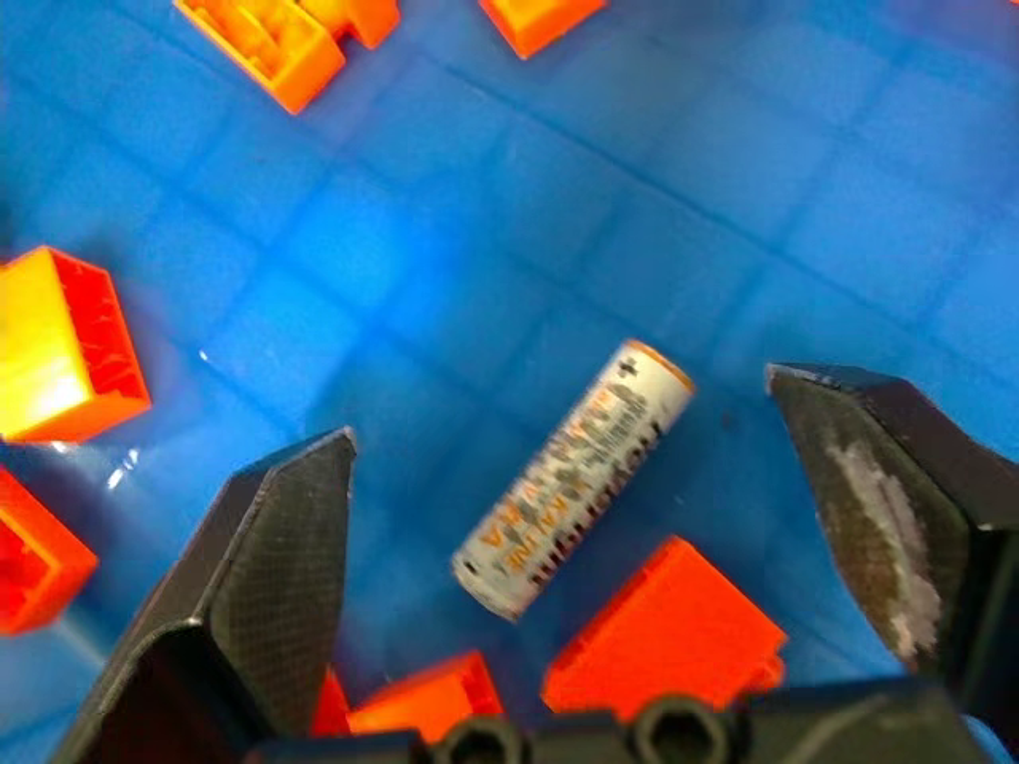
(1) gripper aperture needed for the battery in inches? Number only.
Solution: 0.6
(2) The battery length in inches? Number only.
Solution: 2.0
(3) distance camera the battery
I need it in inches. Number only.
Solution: 4.0
